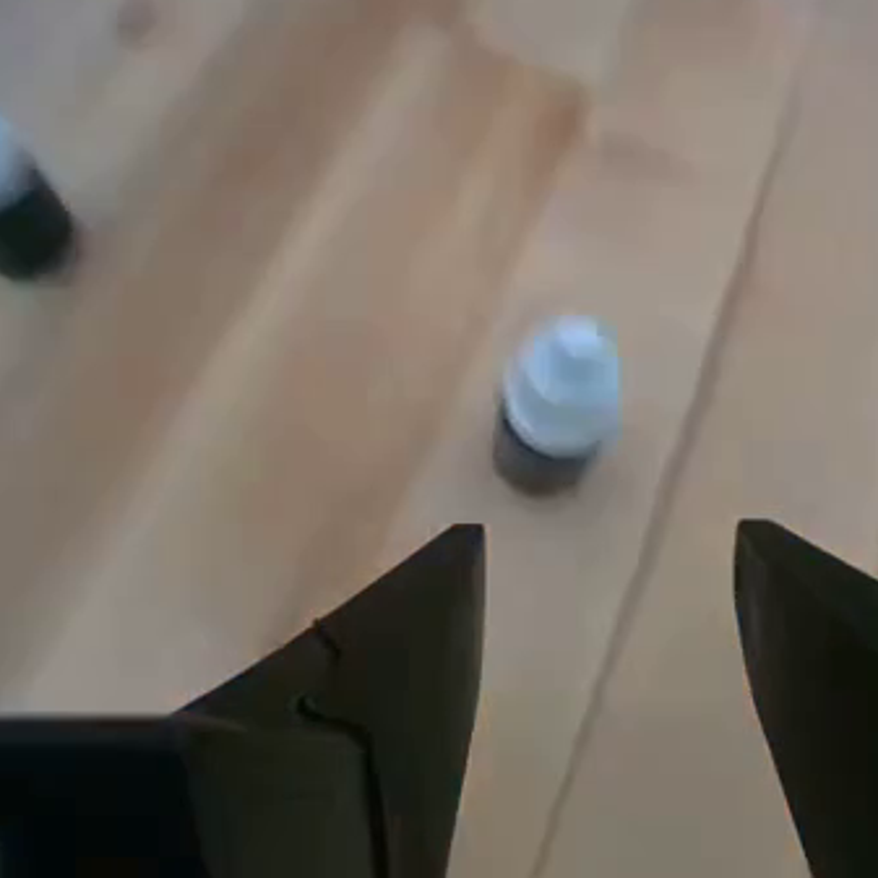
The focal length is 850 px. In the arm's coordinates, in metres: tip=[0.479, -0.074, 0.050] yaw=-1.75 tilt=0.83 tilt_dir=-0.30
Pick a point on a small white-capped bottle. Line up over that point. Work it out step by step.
Small white-capped bottle: at (556, 407)
Going straight down, the gripper lands at: (561, 644)
Gap right in the image ≈ -0.005 m
Gap up in the image ≈ 0.030 m
Image right, in the arm's axes = (cos(yaw), sin(yaw)) = (cos(-1.75), sin(-1.75)) = (-0.178, -0.984)
Image up, in the arm's axes = (-sin(yaw), cos(yaw)) = (0.984, -0.178)
Move = gap right × image right + gap up × image up = -0.005 × (-0.178, -0.984) + 0.030 × (0.984, -0.178) = (0.030, 0.000) m
Goal = tip + move = (0.479, -0.074) + (0.030, 0.000) = (0.509, -0.074) m
Length of the move = √(0.030² + 0.000²) = 0.030 m
Lined up already (within 0.02 m)? 0.030 ≥ 0.02, so no
